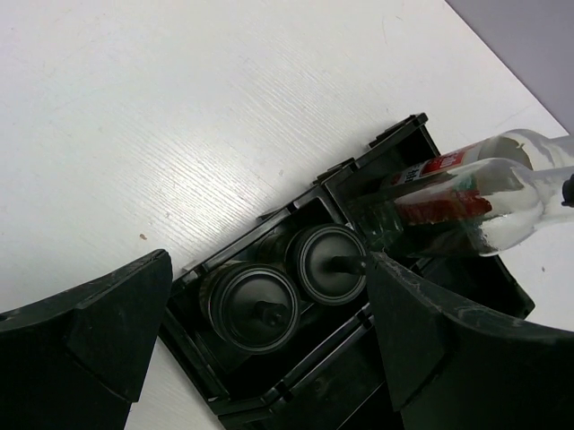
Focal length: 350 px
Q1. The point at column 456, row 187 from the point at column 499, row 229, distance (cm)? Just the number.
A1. 6.2

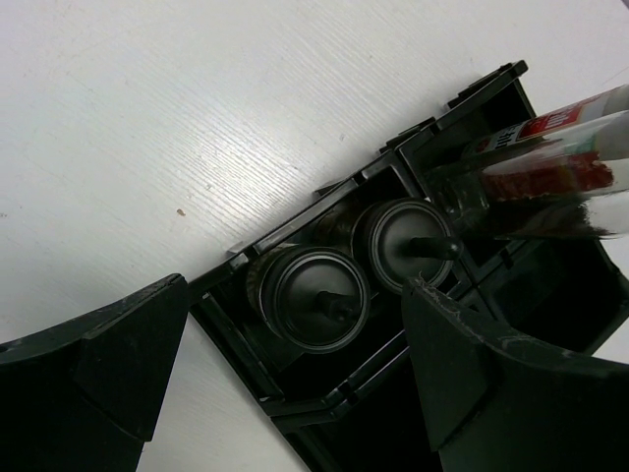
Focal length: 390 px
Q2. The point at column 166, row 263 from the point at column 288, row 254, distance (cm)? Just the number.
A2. 12.4

